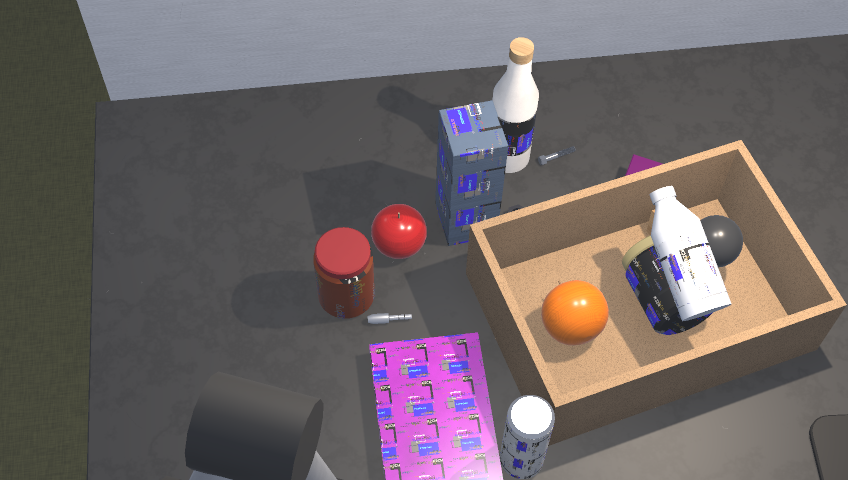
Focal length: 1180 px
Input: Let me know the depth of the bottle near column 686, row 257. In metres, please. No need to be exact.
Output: 1.4 meters
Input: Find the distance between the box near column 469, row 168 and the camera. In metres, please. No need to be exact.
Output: 1.4 meters
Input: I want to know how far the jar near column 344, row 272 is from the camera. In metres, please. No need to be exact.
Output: 1.4 meters
